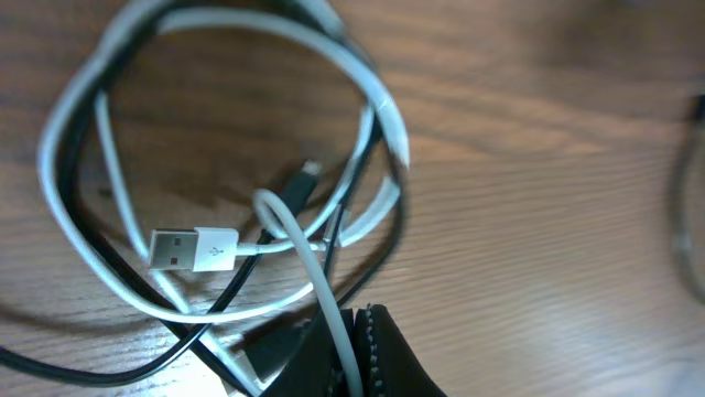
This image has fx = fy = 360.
**Question:** What's the depth of the small USB plug @ (199, 249) in this frame? Roughly is fine.
**Answer:** 13 cm.

